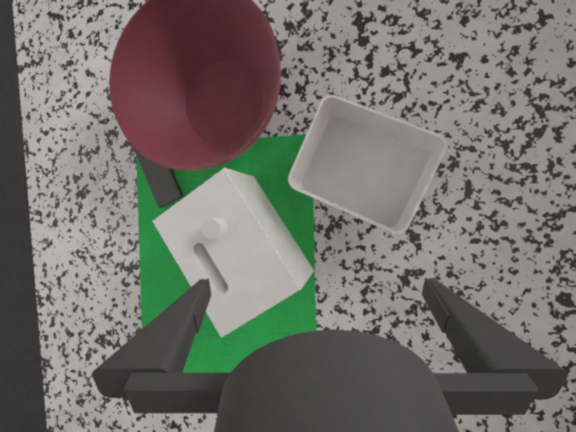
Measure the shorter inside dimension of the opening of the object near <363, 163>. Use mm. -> 83mm.
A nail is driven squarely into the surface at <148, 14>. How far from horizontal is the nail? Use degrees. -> 11°.
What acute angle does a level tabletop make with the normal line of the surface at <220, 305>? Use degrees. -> 90°.
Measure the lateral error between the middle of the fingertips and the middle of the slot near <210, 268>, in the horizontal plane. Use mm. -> 109mm.
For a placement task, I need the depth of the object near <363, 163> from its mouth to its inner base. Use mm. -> 56mm.
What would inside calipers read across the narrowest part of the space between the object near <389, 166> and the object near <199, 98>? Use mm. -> 34mm.
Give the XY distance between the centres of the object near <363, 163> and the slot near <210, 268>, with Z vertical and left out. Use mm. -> 158mm.
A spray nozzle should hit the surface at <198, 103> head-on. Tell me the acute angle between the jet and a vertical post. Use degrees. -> 0°.
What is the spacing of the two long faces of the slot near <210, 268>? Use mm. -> 11mm.
